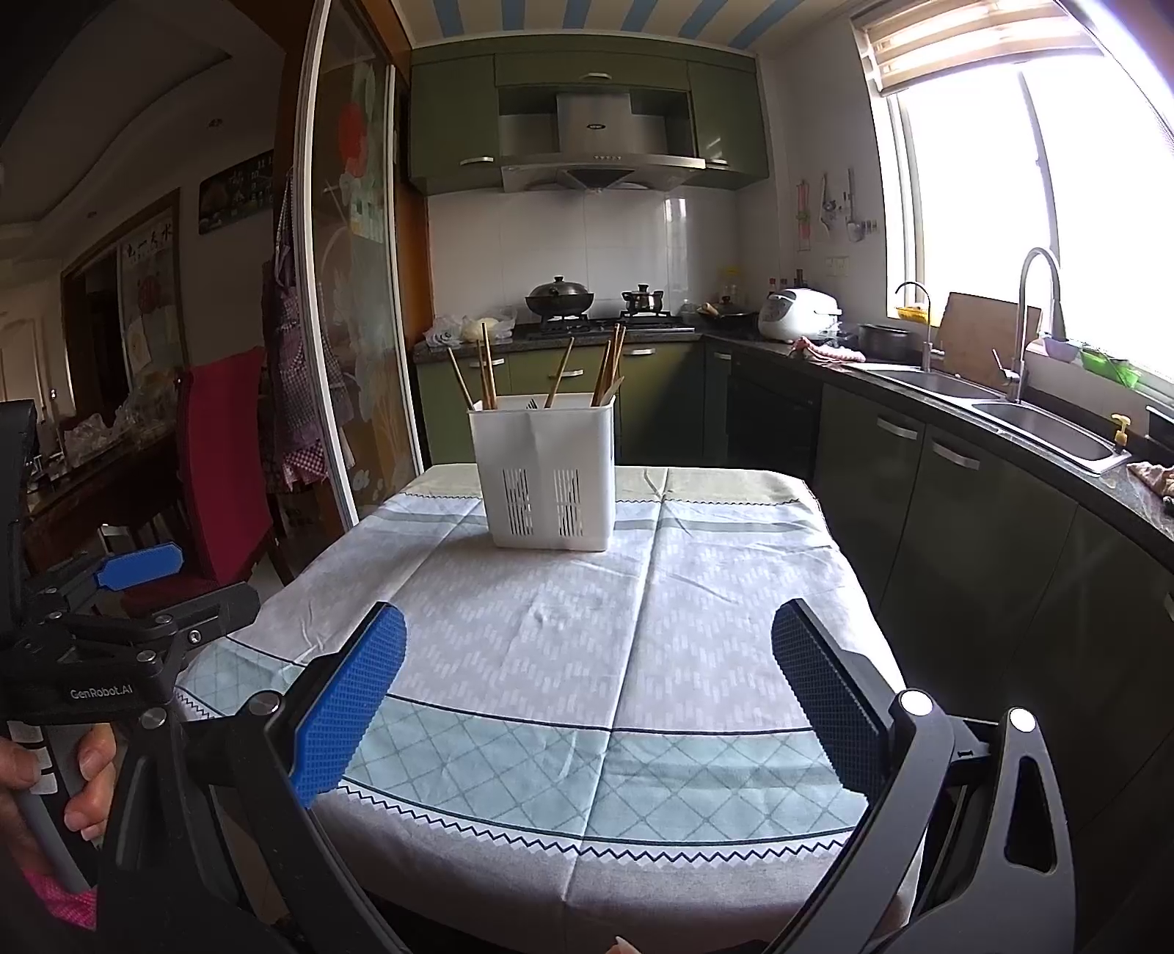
Query: Is the gripper opening of 7cm wide enough to fit around the white basket at [544, 465]? Reply YES or NO.
Result: NO
Query: The white rice cooker is the destination. Which way should the white basket at [544, 465] be pushed: left or right?
Result: right
Query: Would getting the white rice cooker to the white basket at [544, 465] involve moving it closer to the camera or farther from the camera?
Result: closer
Query: vertically in the picture, does the white rice cooker go down or up to reach the white basket at [544, 465]?
Result: down
